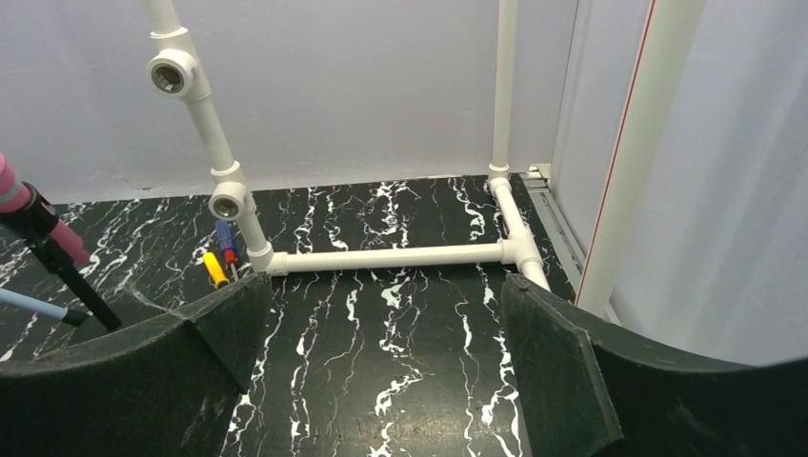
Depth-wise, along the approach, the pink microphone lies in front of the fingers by 187 millimeters.
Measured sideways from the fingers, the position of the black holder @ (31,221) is 352 millimeters to the left.
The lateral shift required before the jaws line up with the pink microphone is 343 millimeters to the left.
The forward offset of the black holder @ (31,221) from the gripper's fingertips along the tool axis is 186 millimeters.
